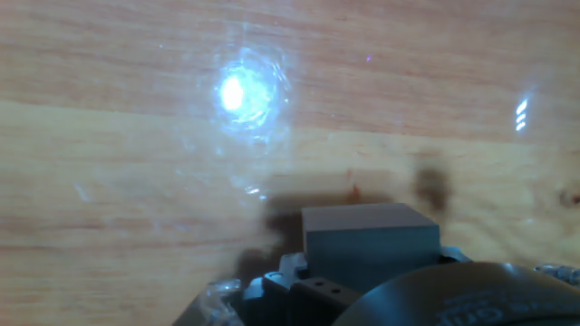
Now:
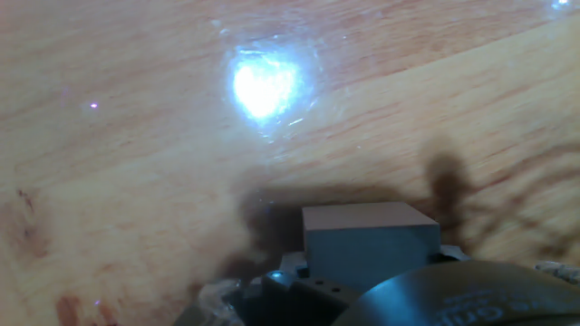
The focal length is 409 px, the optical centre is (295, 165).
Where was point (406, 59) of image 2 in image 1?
[45, 97]
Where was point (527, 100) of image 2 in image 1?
[138, 171]
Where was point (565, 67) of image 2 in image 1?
[181, 158]
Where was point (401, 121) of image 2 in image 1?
[21, 145]
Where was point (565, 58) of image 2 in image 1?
[183, 150]
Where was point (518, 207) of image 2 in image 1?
[97, 255]
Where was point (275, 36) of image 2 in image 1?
out of view
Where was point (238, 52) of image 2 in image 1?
out of view
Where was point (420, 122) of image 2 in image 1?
[38, 153]
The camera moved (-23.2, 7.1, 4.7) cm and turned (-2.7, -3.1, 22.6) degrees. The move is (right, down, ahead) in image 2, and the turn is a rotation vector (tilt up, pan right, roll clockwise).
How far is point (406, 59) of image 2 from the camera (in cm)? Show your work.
Match in image 1: (45, 97)
Lens distortion: small
Without the rotation = (45, 97) rotated by (2.7, 3.1, -22.6) degrees = (63, 175)
Shift in x = 63 - 406 = -343 px
Pixels from centre = 63 - 295 = -232 px
Depth = (focal length * move right - pixels from centre * move ahead) / shift = (409 * (-23.2) - (-232) * 4.7) / (-343) = (-9488.8 - (-1090.4)) / (-343) = -8398.4 / (-343) = 24.5 cm
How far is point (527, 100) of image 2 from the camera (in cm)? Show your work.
Match in image 1: (138, 171)
Lens distortion: small
Without the rotation = (138, 171) rotated by (2.7, 3.1, -22.6) degrees = (173, 207)
Shift in x = 173 - 527 = -354 px
Pixels from centre = 173 - 295 = -122 px
Depth = (focal length * move right - pixels from centre * move ahead) / shift = (409 * (-23.2) - (-122) * 4.7) / (-354) = (-9488.8 - (-573.4)) / (-354) = -8915.4 / (-354) = 25.2 cm
